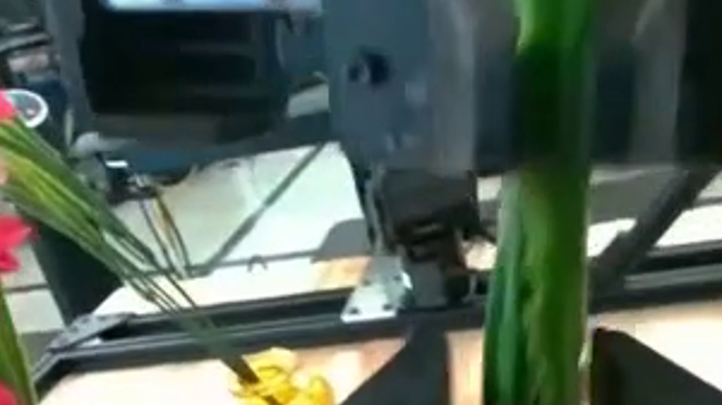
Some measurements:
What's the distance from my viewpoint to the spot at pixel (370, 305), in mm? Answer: Approximately 689 millimeters
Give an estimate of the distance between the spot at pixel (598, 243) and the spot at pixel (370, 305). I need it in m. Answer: Approximately 0.224 meters
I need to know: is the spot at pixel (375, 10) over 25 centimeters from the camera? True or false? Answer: False
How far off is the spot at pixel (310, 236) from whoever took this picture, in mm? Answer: Approximately 3300 millimeters
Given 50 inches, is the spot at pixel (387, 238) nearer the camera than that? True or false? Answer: True
